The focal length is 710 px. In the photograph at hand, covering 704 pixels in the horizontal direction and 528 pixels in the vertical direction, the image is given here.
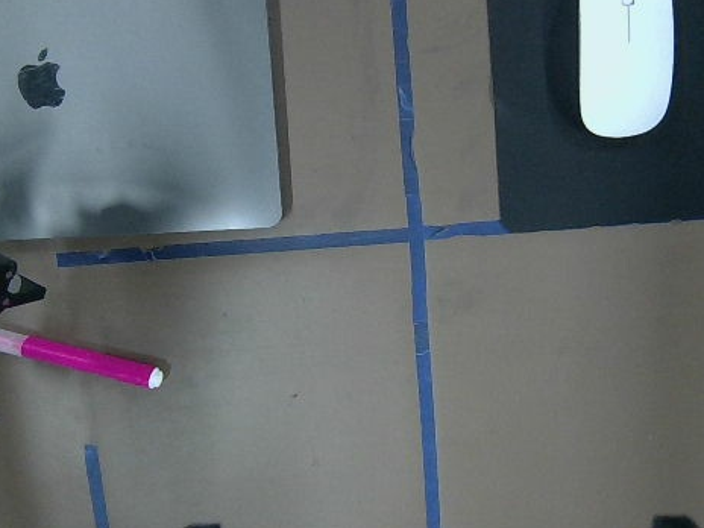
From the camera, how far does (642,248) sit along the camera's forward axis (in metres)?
0.48

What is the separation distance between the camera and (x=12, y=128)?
1.580 feet

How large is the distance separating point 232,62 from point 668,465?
16.29 inches

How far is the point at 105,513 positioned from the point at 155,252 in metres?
0.20

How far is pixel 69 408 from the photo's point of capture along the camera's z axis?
51.7 cm

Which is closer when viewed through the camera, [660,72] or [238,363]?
[660,72]

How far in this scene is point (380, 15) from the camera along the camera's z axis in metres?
0.46

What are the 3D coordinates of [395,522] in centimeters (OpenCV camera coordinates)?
(3.2, 19.2, 51.7)

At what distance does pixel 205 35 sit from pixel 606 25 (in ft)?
0.83

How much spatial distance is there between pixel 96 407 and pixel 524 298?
31.6 centimetres

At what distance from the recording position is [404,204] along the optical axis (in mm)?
480

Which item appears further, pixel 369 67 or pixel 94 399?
pixel 94 399

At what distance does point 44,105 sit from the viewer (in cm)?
47.9

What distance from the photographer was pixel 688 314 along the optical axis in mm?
481

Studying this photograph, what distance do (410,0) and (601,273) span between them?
0.732ft

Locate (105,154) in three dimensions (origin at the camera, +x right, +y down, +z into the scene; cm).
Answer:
(-16.5, -7.3, 48.1)

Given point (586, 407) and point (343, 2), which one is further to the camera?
point (586, 407)

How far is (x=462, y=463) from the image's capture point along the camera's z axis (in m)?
0.51

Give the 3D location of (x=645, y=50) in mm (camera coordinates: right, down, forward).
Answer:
(182, -132, 434)

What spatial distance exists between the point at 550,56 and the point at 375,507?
1.112 ft

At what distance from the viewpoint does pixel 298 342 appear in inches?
19.68
